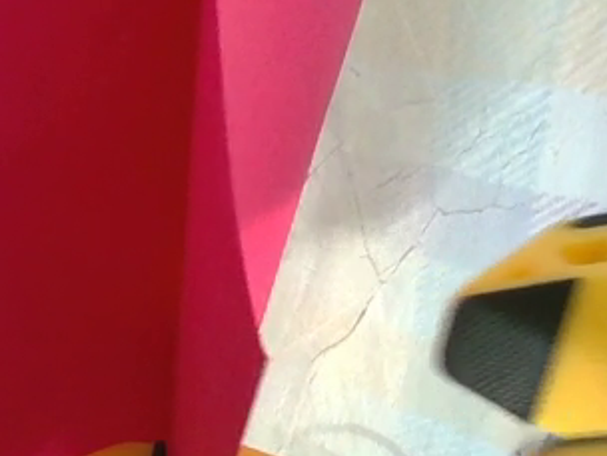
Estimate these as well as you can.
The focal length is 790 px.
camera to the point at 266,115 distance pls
About 126 mm
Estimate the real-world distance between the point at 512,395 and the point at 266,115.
About 67 mm
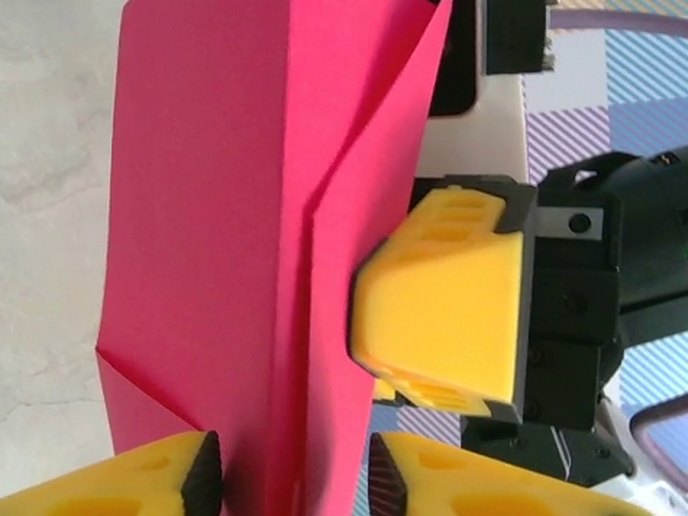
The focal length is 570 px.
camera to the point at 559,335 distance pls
About 168 mm
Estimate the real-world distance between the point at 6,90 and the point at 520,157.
About 288 mm
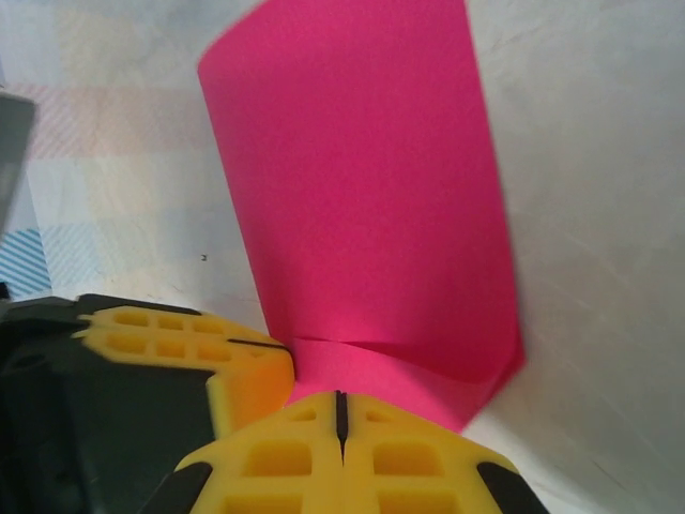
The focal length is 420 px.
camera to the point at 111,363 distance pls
About 103 mm
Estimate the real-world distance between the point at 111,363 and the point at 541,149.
About 106 mm
